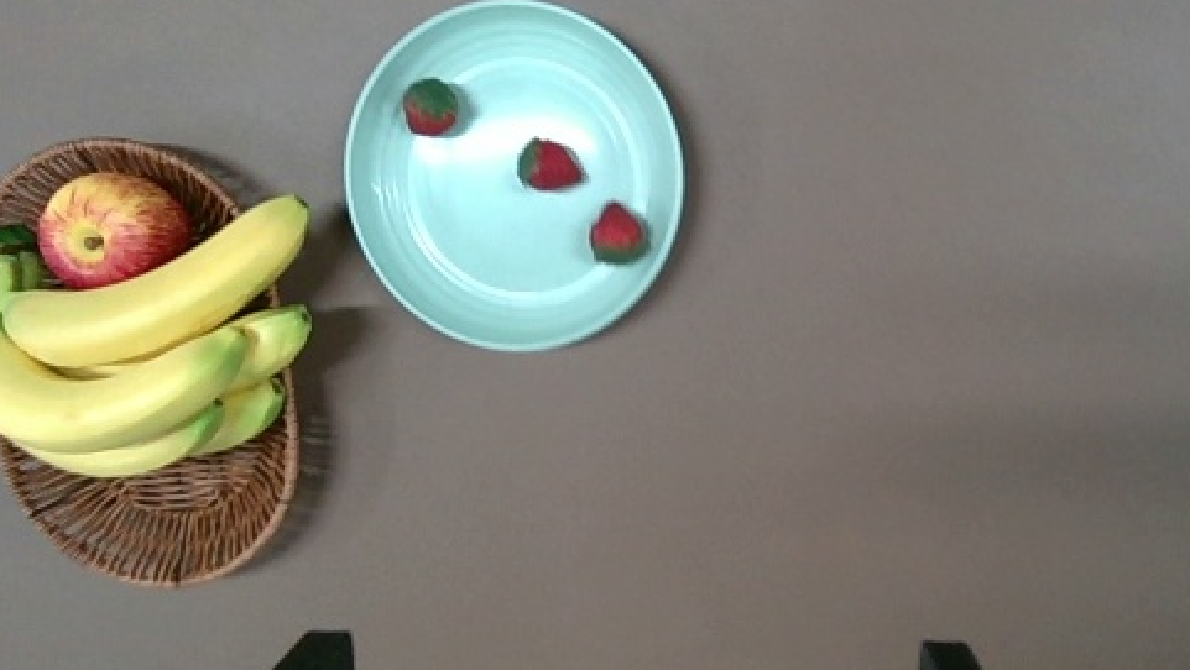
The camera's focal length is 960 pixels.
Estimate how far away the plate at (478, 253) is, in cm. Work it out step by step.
Real span ≈ 19.9 cm
Opposite edges: (514, 1), (514, 349)
Span in pixels = 349 - 1 = 348 px
Depth = focal length * real span / span in pixels = 960 * 19.9 / 348 = 54.9 cm
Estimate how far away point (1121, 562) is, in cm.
57.1
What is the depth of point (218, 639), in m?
0.645
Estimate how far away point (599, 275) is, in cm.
56.6
